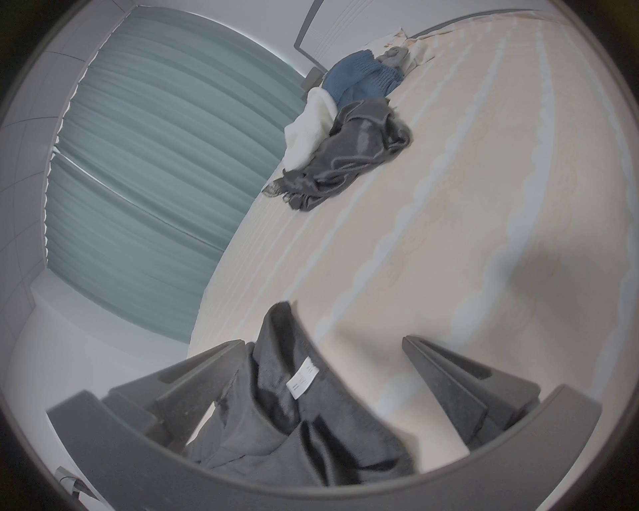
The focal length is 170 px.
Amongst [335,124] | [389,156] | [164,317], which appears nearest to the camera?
[389,156]

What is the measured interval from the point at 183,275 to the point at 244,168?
3.977ft

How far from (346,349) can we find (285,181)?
0.862 ft

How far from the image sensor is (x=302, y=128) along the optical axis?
245mm

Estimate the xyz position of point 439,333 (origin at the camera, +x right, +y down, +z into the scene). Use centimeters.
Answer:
(6.4, 4.2, 7.6)

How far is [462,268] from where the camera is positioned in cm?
8.1

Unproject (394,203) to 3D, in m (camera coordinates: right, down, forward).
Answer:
(0.066, -0.046, 0.141)

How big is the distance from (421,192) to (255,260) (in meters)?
0.358

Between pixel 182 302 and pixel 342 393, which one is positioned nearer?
pixel 342 393

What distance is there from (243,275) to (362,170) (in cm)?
37.6

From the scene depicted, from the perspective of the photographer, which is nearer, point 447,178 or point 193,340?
point 447,178

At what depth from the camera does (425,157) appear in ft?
0.432

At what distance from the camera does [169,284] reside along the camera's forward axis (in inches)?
57.02

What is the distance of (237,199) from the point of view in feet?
4.432

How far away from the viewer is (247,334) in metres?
0.253

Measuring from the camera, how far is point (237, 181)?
127.8 cm

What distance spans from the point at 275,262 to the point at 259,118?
1427 mm

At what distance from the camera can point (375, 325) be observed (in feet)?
0.355

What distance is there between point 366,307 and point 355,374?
0.047 meters

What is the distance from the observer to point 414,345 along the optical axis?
7.2cm

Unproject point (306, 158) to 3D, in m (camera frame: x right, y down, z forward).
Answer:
(-0.021, -0.160, 0.260)

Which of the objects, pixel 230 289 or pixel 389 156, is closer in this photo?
pixel 389 156

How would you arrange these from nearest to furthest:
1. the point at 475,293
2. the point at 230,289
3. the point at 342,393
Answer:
the point at 475,293, the point at 342,393, the point at 230,289
